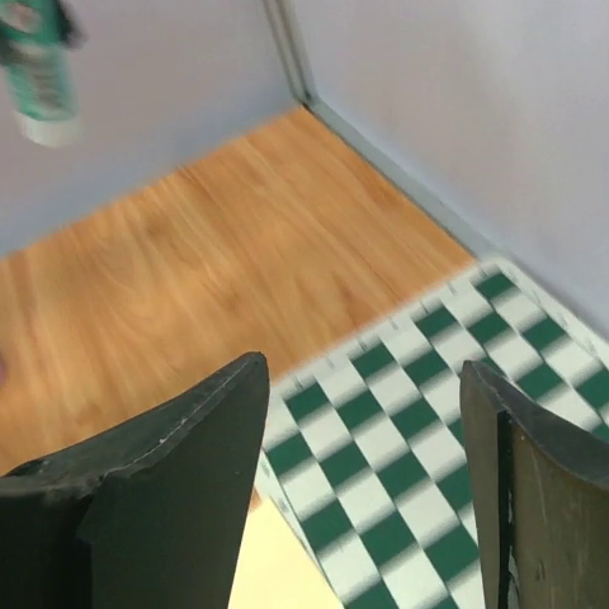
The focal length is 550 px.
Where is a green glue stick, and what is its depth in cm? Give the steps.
Location: (39, 83)
Opposite edges: (8, 77), (64, 58)
Size in the image = sqrt((64 - 8)^2 + (77 - 58)^2) = 59 px
Real size ≈ 2.0 cm
Distance = focal length * real size / size in the image = 550 * 2.0 / 59 = 18.6 cm
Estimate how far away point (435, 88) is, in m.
0.541
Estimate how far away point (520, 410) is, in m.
0.102
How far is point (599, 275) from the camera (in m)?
0.472
